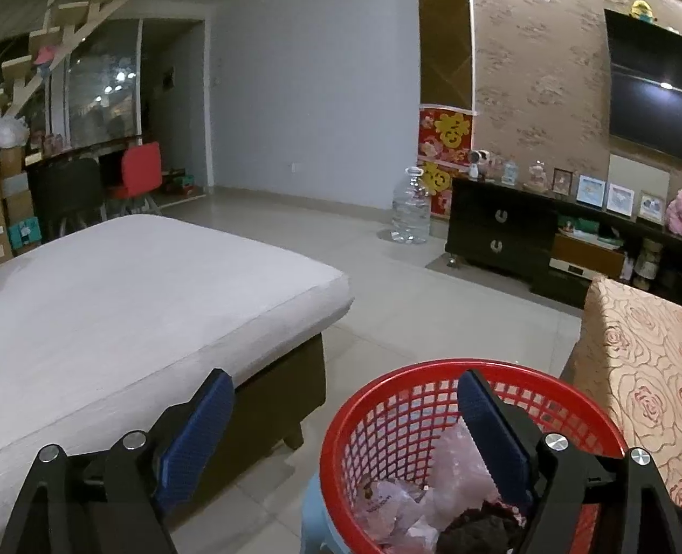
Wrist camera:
[request] What is the distance between the camera and the spot at pixel x=168, y=156? I need it in centimetres. Tell me briefly.
[reply] The depth is 379.9 cm.
[request] What is the distance between the camera and the spot at pixel x=496, y=111? I need it in centimetres. Tell me briefly.
[reply] The depth is 153.7 cm.
[request] What is the distance between the camera and the spot at pixel x=73, y=429? I need it in centimetres. Tell me briefly.
[reply] The depth is 20.6 cm.
[request] What is the distance between the camera and the spot at pixel x=135, y=36? I need it in centimetres. Tell me briefly.
[reply] The depth is 217.1 cm.
[request] What is the distance between the camera and the spot at pixel x=197, y=341? I need it in centimetres. Tell me briefly.
[reply] The depth is 33.6 cm.
[request] What is the distance between the camera and the spot at pixel x=566, y=387? I need it in centimetres. Tell me briefly.
[reply] The depth is 21.1 cm.
[request] What's the camera's distance to the spot at pixel x=534, y=396? I need it in centimetres. Tell me briefly.
[reply] The depth is 23.4 cm.
[request] The spot at pixel x=73, y=429 to the spot at pixel x=534, y=396, how far? I need it in centimetres. Tell me briefly.
[reply] That's roughly 41.2 cm.
